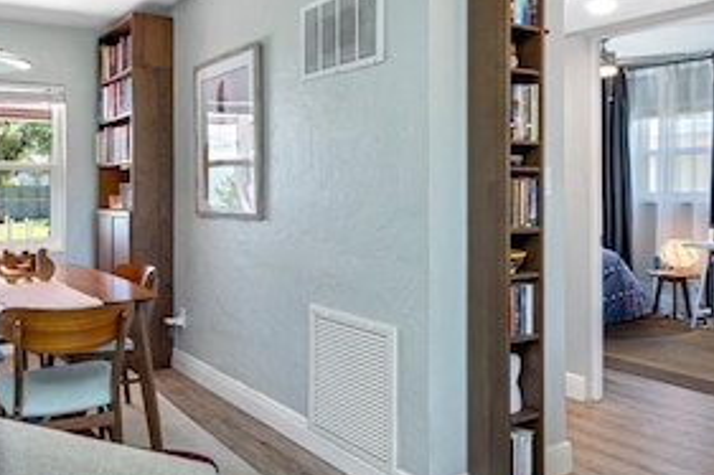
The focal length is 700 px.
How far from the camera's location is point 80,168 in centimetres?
513

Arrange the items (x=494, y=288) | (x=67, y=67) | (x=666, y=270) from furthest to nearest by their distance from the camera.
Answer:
(x=666, y=270), (x=67, y=67), (x=494, y=288)

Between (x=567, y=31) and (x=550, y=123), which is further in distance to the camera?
(x=567, y=31)

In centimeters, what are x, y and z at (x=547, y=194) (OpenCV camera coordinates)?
(76, -19, 306)

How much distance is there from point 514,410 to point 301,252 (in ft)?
3.92

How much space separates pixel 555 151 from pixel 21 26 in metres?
3.86

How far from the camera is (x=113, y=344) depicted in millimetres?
2596

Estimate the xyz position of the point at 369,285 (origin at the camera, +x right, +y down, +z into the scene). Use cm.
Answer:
(3, 20, 300)

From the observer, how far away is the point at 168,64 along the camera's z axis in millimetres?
4583

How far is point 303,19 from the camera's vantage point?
3.30 m

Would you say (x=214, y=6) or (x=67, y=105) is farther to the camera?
(x=67, y=105)

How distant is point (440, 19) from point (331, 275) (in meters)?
1.21

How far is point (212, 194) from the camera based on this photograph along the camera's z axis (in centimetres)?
414

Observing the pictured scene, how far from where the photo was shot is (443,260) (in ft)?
9.02

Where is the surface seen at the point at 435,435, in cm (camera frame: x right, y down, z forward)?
(27, 74, 277)

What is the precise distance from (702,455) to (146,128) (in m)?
3.57

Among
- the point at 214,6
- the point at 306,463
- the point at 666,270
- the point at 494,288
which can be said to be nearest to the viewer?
the point at 494,288

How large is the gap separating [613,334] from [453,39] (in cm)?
431

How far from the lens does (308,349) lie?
3.36 metres

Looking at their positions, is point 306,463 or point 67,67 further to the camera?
point 67,67

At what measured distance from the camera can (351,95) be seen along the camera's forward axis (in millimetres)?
3041

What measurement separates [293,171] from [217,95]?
0.94 metres

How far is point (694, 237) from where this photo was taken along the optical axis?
7429mm
